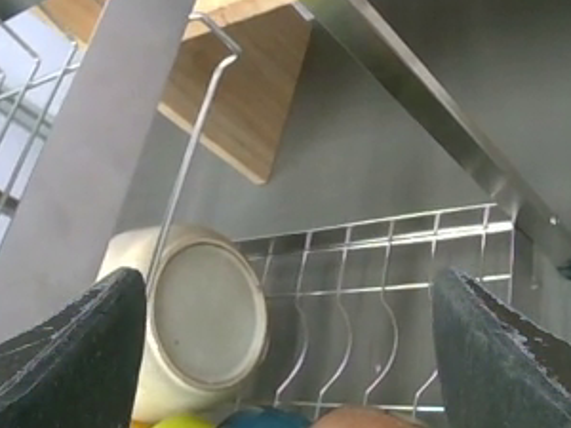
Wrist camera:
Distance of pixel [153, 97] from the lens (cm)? Roughly 23.4 centimetres
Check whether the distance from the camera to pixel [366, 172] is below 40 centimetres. No
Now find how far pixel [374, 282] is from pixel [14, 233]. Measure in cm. Roughly 42.2 centimetres
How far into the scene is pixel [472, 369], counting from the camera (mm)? Roughly 116 millimetres
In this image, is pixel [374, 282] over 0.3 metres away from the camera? Yes
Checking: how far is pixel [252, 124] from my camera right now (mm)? Roughly 721 millimetres
